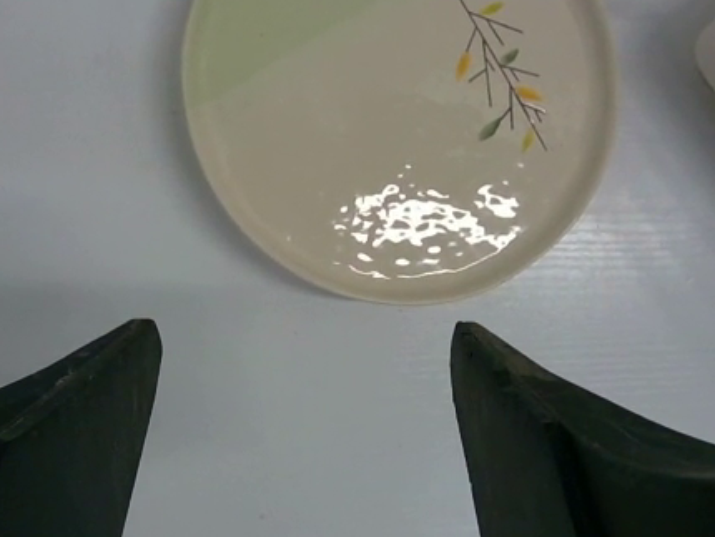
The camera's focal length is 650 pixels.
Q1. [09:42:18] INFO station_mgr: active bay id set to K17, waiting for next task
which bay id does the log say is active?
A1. the log says the active bay id is K17.

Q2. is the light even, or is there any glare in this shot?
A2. bright glare in one spot

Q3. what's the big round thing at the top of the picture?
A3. it's a plate with a leafy twig design on it.

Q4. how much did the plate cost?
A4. i can't tell what the plate cost from a photo.

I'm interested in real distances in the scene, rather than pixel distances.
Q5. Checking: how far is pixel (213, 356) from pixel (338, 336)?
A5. About 2.5 in

